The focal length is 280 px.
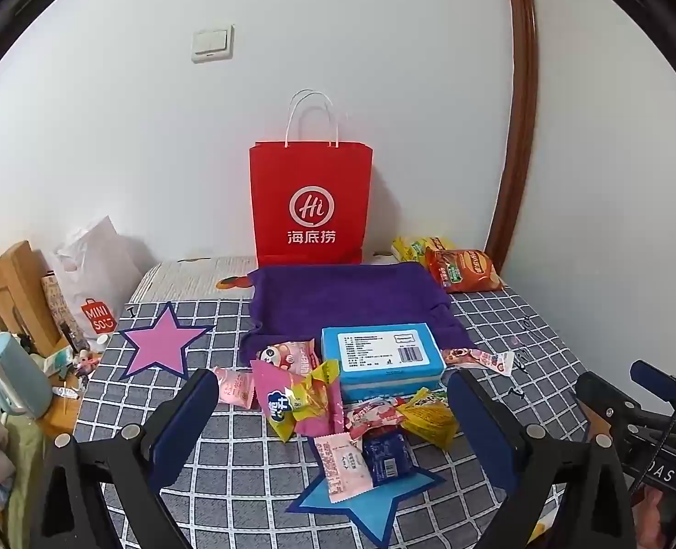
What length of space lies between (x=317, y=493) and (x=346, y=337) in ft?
0.671

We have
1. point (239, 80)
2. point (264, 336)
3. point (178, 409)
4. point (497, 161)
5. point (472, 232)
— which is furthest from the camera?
point (472, 232)

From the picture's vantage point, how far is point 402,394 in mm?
353

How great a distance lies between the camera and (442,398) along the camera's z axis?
0.315 meters

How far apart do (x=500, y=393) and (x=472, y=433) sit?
36.8 cm

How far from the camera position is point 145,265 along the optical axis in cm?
61.5

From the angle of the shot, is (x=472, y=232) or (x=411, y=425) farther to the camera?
(x=472, y=232)

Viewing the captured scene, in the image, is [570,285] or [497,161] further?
[497,161]

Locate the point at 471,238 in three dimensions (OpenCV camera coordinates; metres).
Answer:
(0.413, -0.114, 0.803)

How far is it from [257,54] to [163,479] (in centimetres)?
66.4

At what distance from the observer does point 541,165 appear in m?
0.589

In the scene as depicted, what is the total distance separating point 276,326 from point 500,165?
753mm

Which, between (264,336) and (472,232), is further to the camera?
(472,232)

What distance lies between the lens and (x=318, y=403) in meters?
0.279

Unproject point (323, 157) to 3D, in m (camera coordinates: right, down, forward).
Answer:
(-0.026, -0.213, 0.480)

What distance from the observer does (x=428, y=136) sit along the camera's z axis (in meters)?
0.616

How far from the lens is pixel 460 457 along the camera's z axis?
26.7 centimetres

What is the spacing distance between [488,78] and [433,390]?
0.775m

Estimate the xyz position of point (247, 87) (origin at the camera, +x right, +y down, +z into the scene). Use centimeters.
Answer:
(-18.6, -39.8, 47.8)

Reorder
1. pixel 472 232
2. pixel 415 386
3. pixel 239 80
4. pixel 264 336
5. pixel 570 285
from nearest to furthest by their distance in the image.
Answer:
pixel 415 386, pixel 264 336, pixel 239 80, pixel 570 285, pixel 472 232

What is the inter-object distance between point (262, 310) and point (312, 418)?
0.726 feet

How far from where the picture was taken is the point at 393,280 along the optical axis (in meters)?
0.583

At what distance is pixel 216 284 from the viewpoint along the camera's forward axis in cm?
55.7
